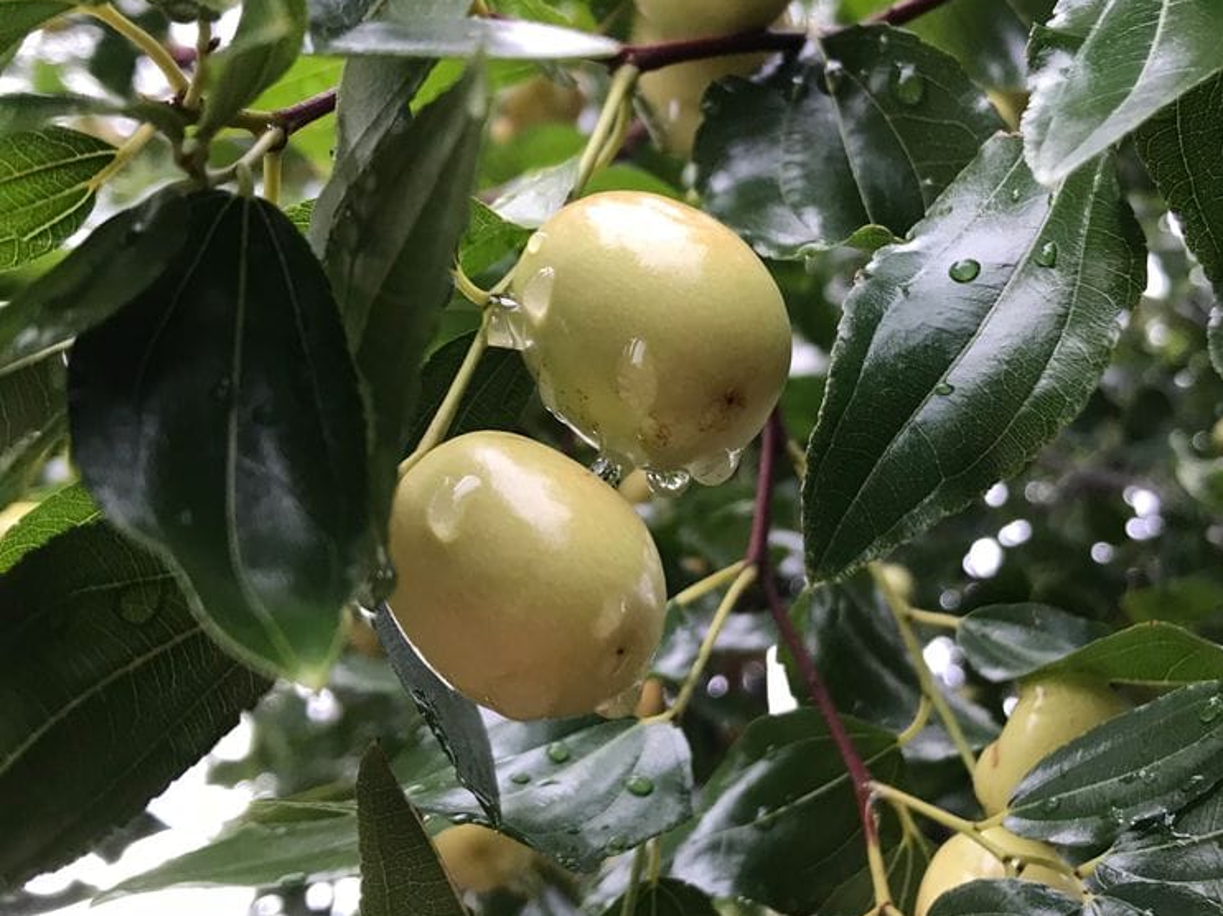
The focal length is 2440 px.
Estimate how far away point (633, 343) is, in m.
0.240
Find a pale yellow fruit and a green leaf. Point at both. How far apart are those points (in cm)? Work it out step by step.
Pale yellow fruit: at (651, 330), depth ≈ 24.0 cm
Green leaf: at (231, 432), depth ≈ 21.2 cm
Offset in the image plane ≈ 3.7 cm
Depth offset = 24.0 - 21.2 = 2.8 cm
Distance = √(offset in the image plane² + depth offset²) = √(3.7² + 2.8²) = 4.6 cm
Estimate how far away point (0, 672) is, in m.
0.246
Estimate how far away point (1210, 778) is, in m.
0.283
